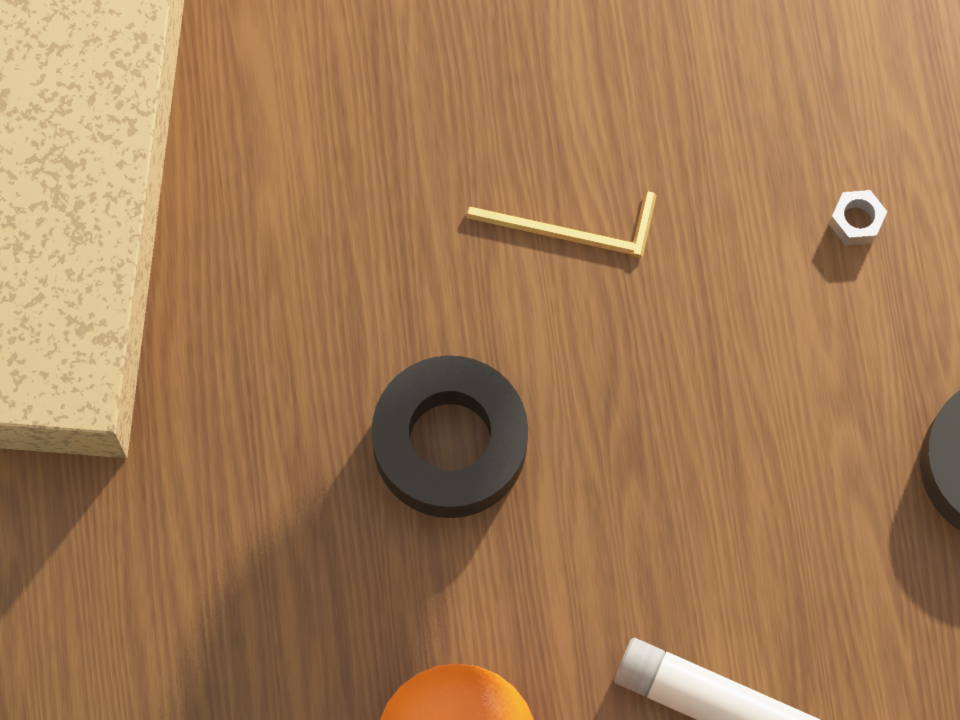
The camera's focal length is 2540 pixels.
What is the direct line distance between the point at (70, 89) and the point at (617, 471) in mm?
264
how far away is the hex key at (575, 234) from the camera in this shot
(Unit: mm)
1023
Find the real distance, not the image one, between the hex key at (575, 234) and the nut at (865, 204). (Unit: mm)
118
